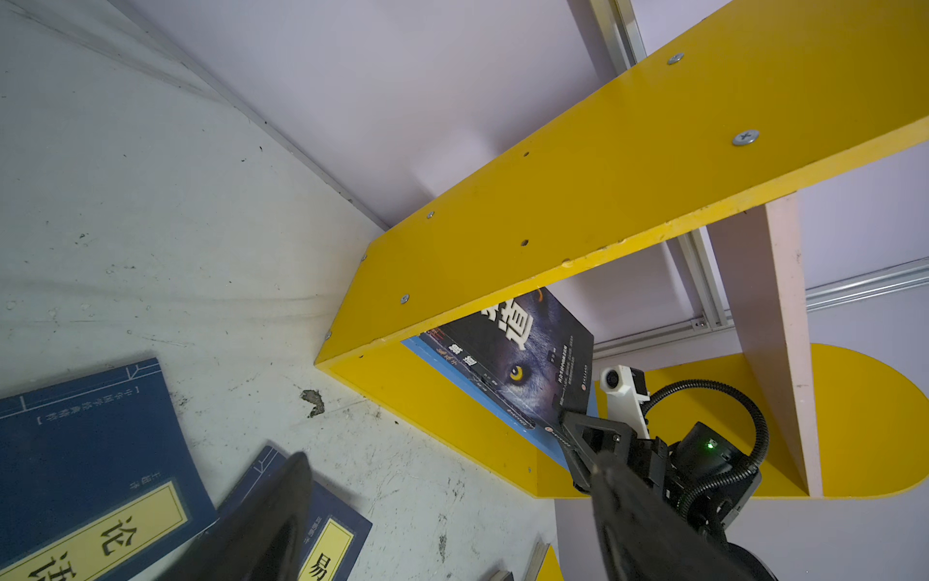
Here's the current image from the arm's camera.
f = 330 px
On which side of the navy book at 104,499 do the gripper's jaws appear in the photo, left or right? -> right
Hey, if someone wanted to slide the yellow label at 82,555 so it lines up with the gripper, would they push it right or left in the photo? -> right
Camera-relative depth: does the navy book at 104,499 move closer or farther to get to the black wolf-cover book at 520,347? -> farther
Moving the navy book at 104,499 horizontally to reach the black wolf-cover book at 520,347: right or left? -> right
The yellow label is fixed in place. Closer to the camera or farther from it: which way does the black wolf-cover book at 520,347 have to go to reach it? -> closer
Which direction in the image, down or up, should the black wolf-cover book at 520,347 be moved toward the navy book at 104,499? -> down
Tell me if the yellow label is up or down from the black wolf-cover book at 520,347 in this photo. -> down
